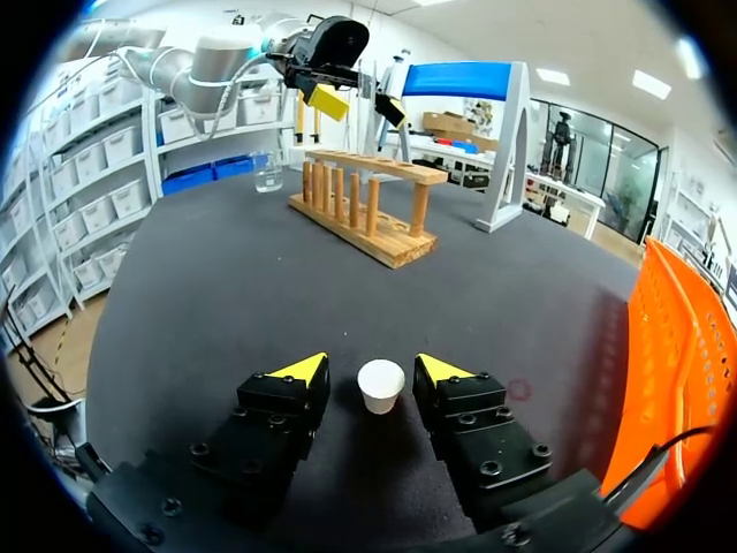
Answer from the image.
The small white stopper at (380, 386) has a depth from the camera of 9.8 centimeters.
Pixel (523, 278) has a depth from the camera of 21.9 centimeters.
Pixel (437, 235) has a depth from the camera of 29.1 centimeters.
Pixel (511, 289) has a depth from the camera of 20.2 centimeters.
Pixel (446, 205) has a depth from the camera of 39.6 centimeters.
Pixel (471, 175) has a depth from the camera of 308.4 centimeters.
